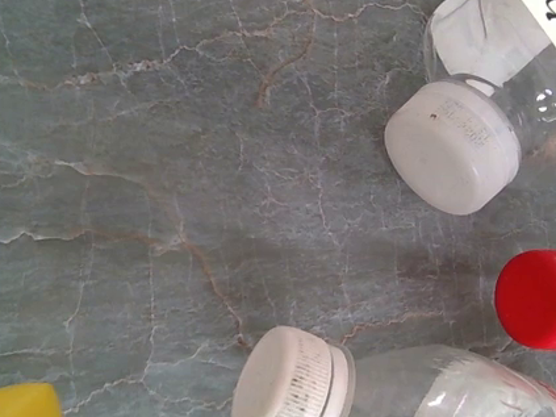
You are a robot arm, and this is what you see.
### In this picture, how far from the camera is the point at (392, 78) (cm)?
Approximately 18.3 centimetres.

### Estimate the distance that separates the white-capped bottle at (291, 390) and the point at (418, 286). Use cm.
Approximately 8.1 centimetres.

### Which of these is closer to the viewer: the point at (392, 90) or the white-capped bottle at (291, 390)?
The white-capped bottle at (291, 390).

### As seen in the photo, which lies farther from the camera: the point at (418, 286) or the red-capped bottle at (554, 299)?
The point at (418, 286).

